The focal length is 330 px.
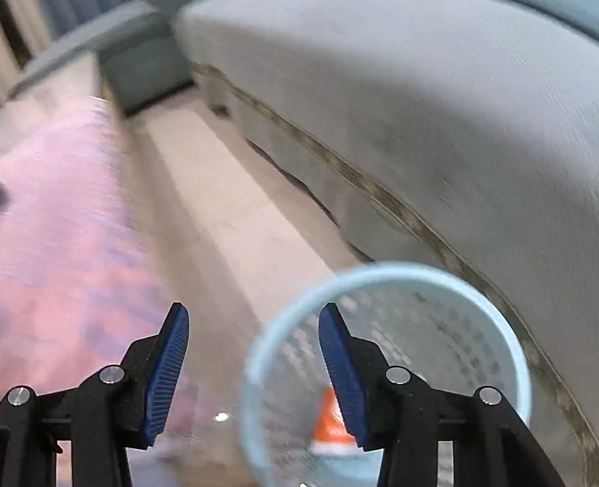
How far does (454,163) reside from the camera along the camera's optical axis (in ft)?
1.012

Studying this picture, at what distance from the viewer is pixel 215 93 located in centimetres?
96.1

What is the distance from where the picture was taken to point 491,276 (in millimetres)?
339

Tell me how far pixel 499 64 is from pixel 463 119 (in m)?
0.094

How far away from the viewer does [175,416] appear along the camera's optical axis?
137mm

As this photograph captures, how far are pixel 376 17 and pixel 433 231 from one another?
0.313 meters

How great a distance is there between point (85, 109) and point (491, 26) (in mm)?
605

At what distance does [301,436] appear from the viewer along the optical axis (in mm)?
385

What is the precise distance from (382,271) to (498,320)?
141mm

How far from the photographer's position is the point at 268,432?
278 mm

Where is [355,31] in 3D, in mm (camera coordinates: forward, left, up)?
(368, -85, 281)

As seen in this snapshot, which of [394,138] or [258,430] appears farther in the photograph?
[394,138]

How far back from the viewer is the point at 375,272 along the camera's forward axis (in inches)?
13.42

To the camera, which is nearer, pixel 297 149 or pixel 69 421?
pixel 69 421

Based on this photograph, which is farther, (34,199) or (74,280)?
(34,199)

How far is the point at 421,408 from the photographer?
0.066 meters

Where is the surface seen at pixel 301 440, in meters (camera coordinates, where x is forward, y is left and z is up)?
(0.378, -0.010, -0.260)
